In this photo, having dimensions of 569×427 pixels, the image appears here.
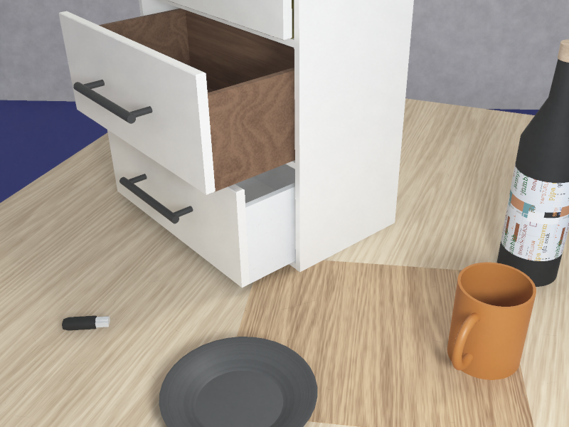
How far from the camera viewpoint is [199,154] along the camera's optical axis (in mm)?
707

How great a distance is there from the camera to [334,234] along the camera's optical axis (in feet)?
2.908

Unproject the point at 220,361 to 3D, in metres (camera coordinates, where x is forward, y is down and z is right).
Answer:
(0.716, 0.160, -0.069)

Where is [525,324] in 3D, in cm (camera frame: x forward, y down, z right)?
(67.5, 11.3, 24.7)

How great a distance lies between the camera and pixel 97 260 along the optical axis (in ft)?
2.955

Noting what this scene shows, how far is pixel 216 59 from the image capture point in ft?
3.156

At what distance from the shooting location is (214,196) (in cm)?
79.9

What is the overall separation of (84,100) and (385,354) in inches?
20.71

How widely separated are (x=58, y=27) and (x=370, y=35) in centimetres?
282.8

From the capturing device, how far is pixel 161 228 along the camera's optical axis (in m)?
0.969

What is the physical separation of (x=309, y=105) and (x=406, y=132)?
526 mm

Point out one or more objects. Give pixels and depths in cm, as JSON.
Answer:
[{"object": "plug", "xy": [84, 322], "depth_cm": 77.4}, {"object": "mug", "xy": [488, 322], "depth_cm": 66.4}]

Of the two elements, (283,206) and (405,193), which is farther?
(405,193)

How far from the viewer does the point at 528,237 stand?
0.806m

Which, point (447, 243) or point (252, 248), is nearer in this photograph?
point (252, 248)

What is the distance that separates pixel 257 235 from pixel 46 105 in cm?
290.0

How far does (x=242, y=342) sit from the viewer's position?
0.729 meters

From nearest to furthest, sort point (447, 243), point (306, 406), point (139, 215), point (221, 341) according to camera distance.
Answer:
1. point (306, 406)
2. point (221, 341)
3. point (447, 243)
4. point (139, 215)
